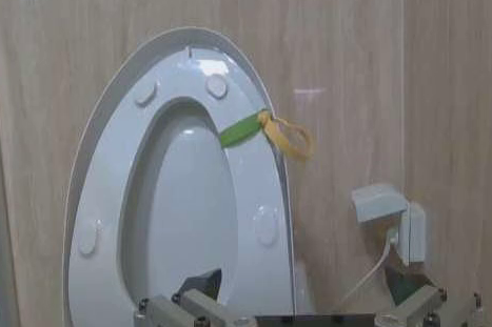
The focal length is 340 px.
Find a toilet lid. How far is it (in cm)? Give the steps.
Position in the image: (168, 206)
Edge pixels: (66, 209), (288, 198)
Apparent span = sqrt((288 - 66)**2 + (209 - 198)**2) = 222 px
True span ~ 36.6 cm
Depth = focal length * true span / apparent span = 340 * 36.6 / 222 = 56.1 cm
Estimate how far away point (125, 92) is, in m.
0.598
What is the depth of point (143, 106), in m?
0.590
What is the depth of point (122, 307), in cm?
54.8
